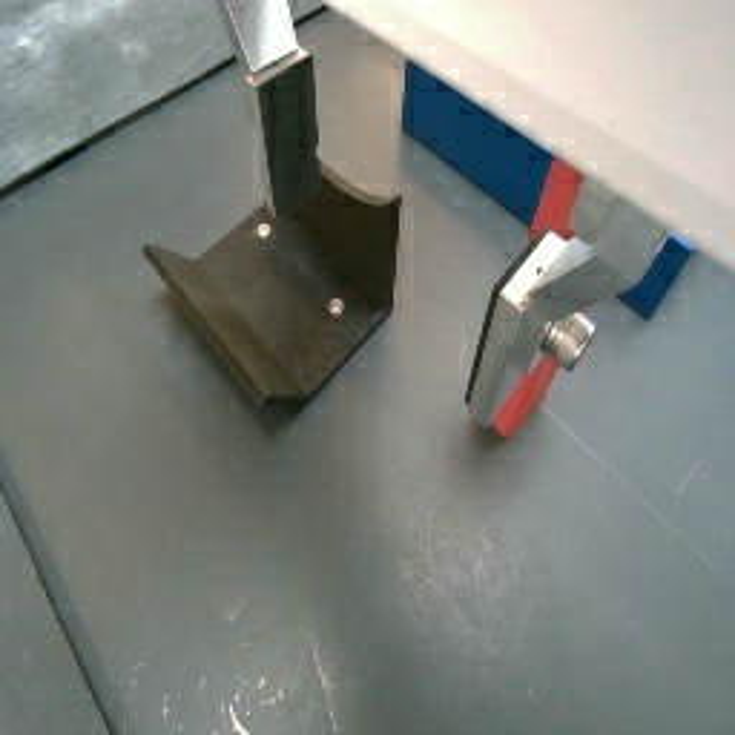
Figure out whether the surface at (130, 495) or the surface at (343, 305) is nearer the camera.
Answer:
surface at (130, 495)
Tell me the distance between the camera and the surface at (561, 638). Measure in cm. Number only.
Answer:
21.9
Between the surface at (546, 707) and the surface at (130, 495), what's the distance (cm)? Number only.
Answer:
22.9
